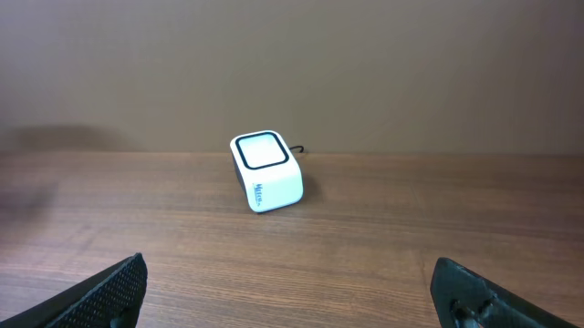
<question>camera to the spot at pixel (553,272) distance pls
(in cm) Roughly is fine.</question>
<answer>31</answer>
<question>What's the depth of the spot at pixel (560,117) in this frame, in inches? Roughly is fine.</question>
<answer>20</answer>
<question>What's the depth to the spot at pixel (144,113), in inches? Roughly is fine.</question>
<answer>27</answer>
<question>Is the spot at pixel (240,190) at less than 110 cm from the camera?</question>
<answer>Yes</answer>
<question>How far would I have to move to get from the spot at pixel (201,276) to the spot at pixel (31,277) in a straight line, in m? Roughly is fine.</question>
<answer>0.22</answer>
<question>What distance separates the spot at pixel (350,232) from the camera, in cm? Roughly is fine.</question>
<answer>40</answer>
